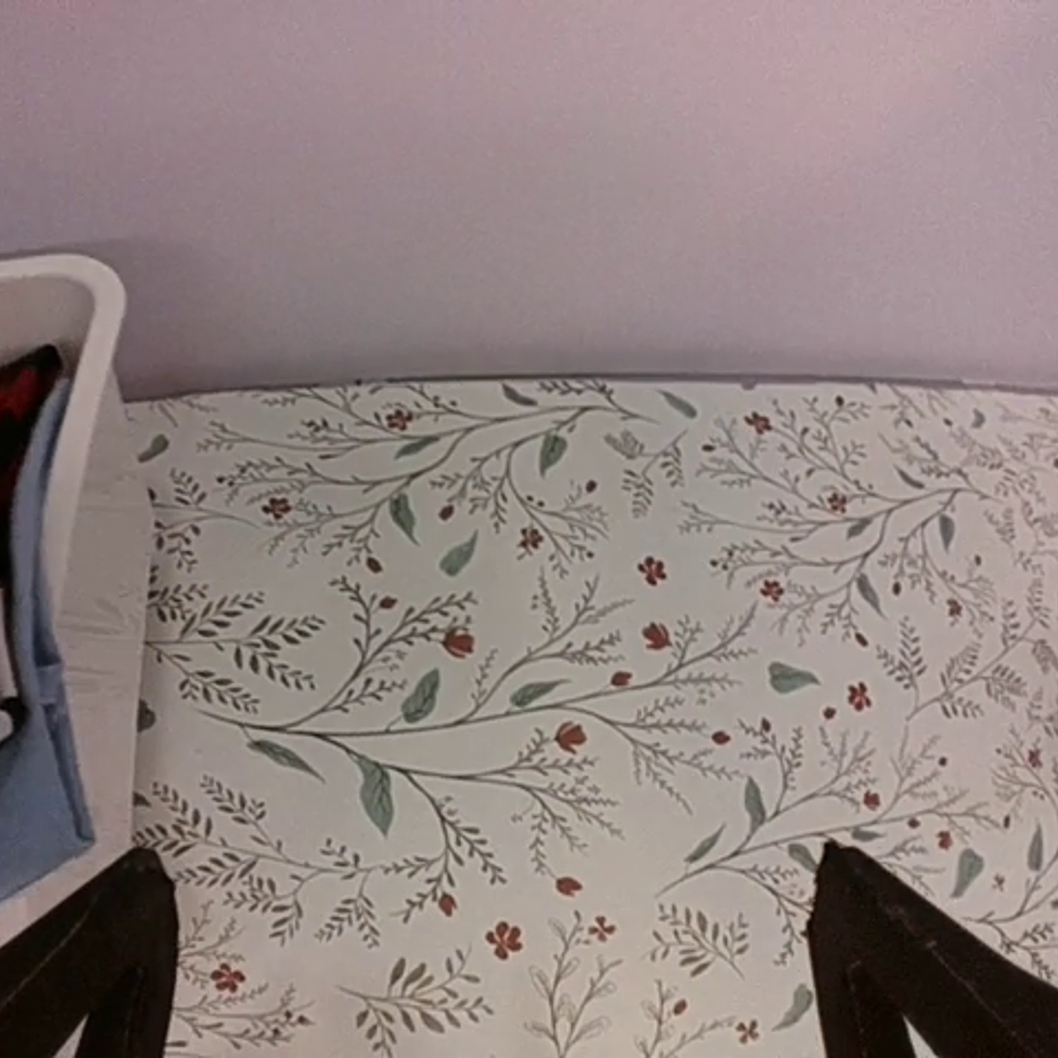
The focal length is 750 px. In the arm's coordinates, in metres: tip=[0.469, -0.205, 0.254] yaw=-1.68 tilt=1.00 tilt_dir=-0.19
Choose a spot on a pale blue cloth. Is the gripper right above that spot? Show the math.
Pale blue cloth: pixel (16, 821)
Going straight down, the gripper lands at: (428, 923)
Gap right in the image ≈ -0.105 m
Gap up in the image ≈ 0.011 m
Image right, in the arm's axes = (cos(yaw), sin(yaw)) = (cos(-1.68), sin(-1.68)) = (-0.109, -0.994)
Image up, in the arm's axes = (-sin(yaw), cos(yaw)) = (0.994, -0.109)
Move = gap right * image right + gap up * image up = -0.105 * (-0.109, -0.994) + 0.011 * (0.994, -0.109) = (0.022, 0.103) m
Target = tip + move = (0.469, -0.205) + (0.022, 0.103) = (0.491, -0.102) m
Length of the move = sqrt(0.022^2 + 0.103^2) = 0.105 m
Lined up (within 0.02 m)? 0.105 >= 0.02, so no
